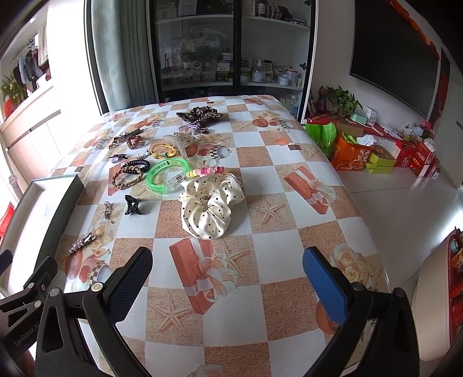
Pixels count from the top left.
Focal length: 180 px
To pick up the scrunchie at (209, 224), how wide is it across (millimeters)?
74 millimeters
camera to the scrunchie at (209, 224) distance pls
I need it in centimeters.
21.5 centimeters
